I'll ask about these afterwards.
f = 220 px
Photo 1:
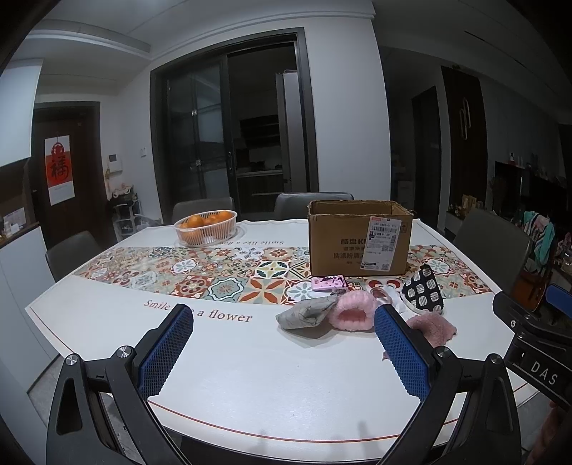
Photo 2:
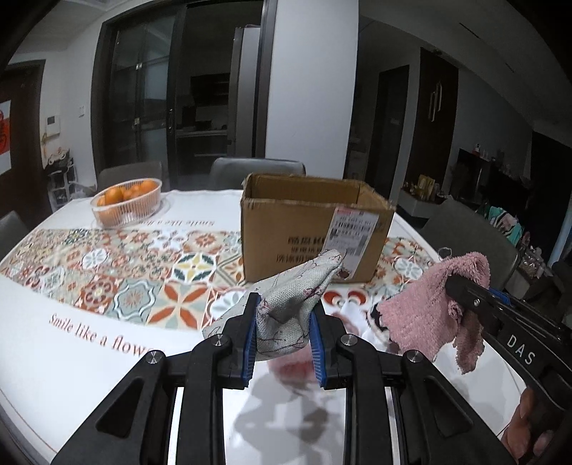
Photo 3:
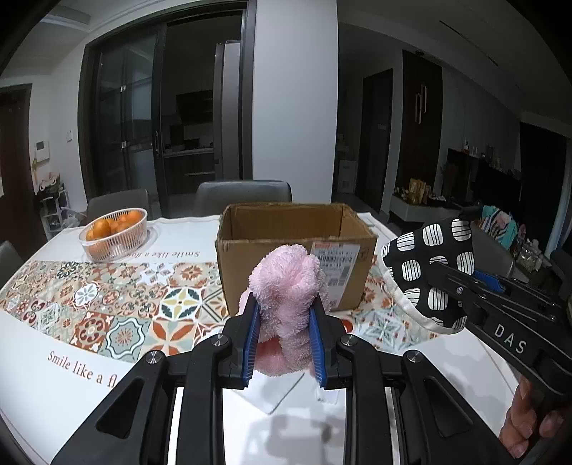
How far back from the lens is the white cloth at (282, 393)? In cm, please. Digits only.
23.8

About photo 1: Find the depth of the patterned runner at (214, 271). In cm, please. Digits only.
57.1

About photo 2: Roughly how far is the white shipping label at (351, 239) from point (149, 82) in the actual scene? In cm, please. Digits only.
189.0

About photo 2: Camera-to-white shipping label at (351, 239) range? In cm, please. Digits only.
32.9

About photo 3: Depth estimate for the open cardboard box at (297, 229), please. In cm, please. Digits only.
44.0

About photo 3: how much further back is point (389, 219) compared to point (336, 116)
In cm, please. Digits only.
123.6

